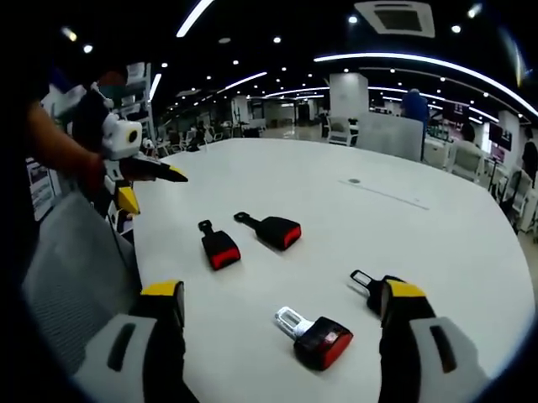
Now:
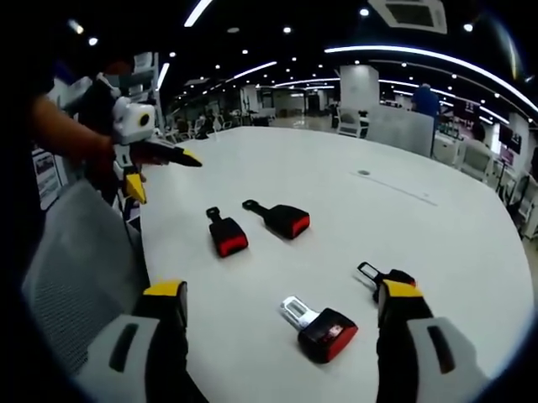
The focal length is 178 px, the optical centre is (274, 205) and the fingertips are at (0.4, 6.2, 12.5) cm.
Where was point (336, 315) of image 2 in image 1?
[331, 323]
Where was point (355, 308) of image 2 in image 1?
[349, 315]
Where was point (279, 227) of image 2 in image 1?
[271, 238]
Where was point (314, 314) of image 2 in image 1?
[309, 323]
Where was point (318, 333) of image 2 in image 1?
[313, 341]
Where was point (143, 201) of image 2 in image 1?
[137, 211]
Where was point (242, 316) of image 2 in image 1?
[237, 327]
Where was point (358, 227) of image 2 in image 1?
[349, 235]
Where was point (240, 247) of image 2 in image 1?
[233, 259]
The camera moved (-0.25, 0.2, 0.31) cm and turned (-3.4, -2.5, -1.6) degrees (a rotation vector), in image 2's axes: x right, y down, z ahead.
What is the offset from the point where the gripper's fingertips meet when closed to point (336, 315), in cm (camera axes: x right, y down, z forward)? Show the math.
Same point in image 1: (331, 323)
Lens distortion: too large to triangulate
Estimated depth ≈ 14.7 cm
Right of the camera ≈ 6.3 cm
Down from the camera ≈ 11.1 cm
From the fingertips = (right, down, depth) − fingertips = (6.3, 11.1, 14.7) − (0.4, 6.2, 12.5) = (5.9, 4.9, 2.2) cm
Between the fingers? no
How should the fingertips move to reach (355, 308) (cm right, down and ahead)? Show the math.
Same point in image 1: (349, 315)
Lens distortion: too large to triangulate
Estimated depth ≈ 17.1 cm
Right of the camera ≈ 9.7 cm
Down from the camera ≈ 12.3 cm
From the fingertips = (right, down, depth) − fingertips = (9.7, 12.3, 17.1) − (0.4, 6.2, 12.5) = (9.3, 6.1, 4.6) cm
Between the fingers? no
